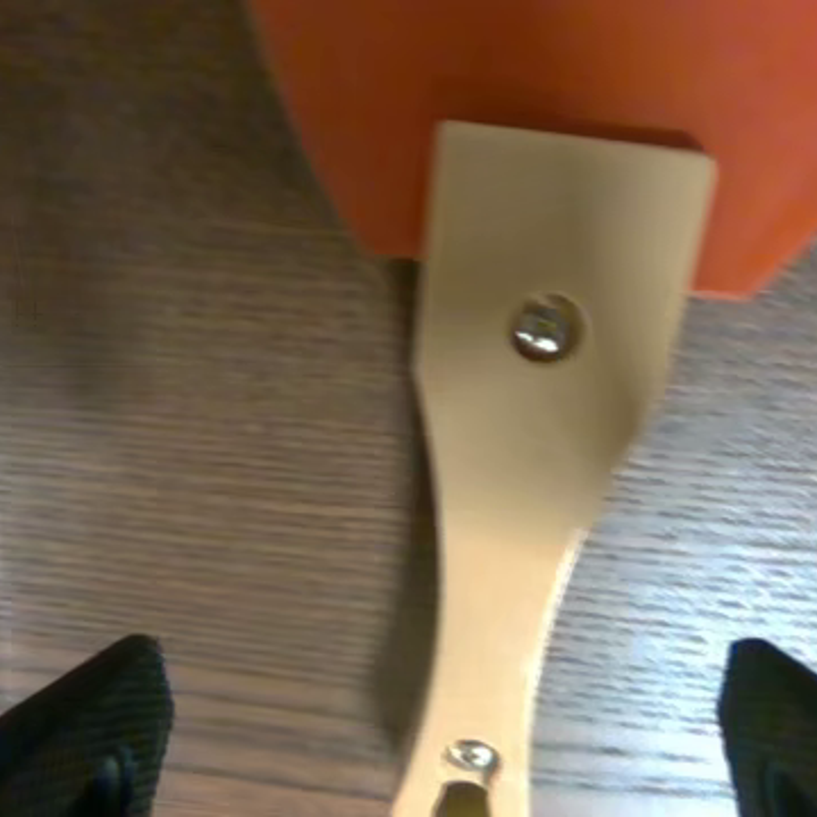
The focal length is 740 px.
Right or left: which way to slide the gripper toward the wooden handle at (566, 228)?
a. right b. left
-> a
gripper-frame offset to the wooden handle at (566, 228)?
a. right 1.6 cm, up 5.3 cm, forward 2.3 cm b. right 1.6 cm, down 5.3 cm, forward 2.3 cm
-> a
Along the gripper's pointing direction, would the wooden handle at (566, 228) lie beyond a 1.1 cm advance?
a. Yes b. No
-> a
